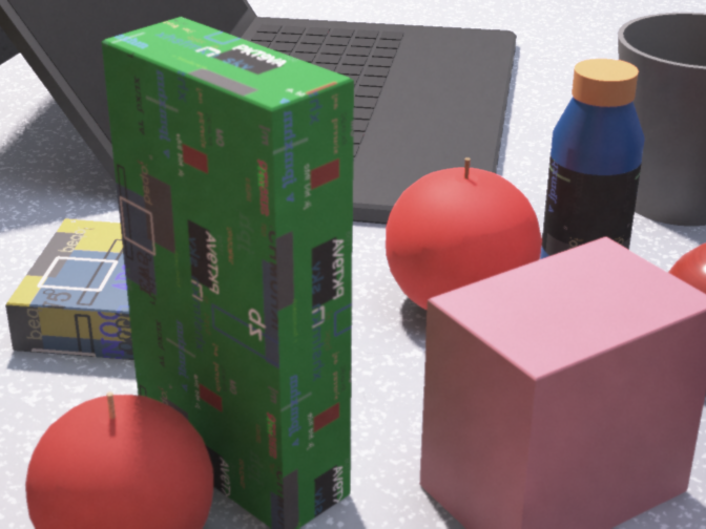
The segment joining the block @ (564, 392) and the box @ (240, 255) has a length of 4.7 inches.
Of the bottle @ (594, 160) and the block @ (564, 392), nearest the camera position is the block.
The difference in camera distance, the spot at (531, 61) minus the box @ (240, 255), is 19.4 inches.
